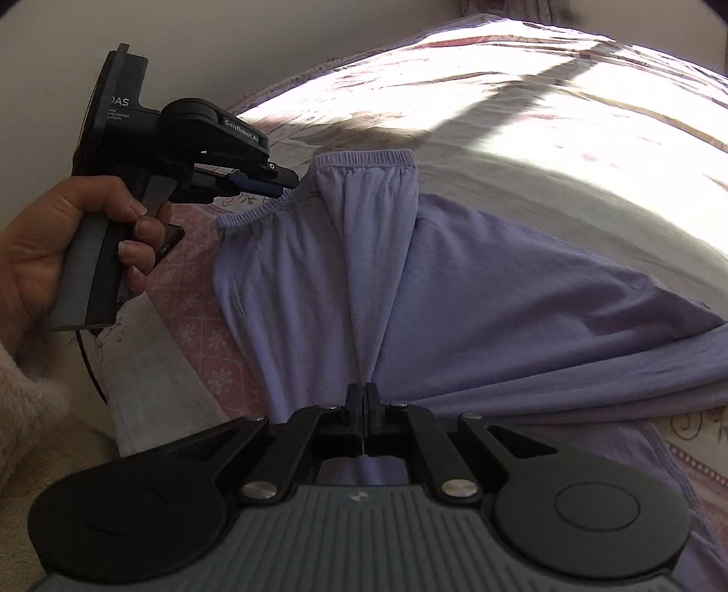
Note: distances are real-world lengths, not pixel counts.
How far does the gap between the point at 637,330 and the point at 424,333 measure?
0.128 meters

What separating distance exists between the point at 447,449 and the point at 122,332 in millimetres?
329

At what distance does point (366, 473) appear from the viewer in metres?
0.139

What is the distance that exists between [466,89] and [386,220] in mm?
372

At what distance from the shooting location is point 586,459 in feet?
0.185

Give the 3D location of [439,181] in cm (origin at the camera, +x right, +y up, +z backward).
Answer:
(7.3, 11.4, -28.4)

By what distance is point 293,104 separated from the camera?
609 millimetres

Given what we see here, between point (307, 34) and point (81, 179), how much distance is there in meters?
1.753

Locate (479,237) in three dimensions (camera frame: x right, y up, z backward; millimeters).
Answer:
(83, 49, -218)

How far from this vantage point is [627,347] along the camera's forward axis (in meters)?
0.142

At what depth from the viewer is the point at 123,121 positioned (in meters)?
0.137

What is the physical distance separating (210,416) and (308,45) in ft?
5.904

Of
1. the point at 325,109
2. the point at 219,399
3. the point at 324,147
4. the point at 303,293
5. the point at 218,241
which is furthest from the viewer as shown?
the point at 325,109

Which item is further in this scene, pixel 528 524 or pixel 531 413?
pixel 531 413

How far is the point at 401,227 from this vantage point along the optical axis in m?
0.235

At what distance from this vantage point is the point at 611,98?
0.339m

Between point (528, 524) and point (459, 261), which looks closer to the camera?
point (528, 524)

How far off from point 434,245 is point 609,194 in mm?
176

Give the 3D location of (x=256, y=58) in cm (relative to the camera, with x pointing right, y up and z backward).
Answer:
(-47.6, 117.0, -121.0)

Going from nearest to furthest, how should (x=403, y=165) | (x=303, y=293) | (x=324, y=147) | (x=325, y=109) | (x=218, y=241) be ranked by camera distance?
(x=303, y=293)
(x=403, y=165)
(x=218, y=241)
(x=324, y=147)
(x=325, y=109)

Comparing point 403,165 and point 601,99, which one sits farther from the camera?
point 601,99

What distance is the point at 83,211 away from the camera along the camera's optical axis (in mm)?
134

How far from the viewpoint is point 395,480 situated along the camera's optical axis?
0.134 m
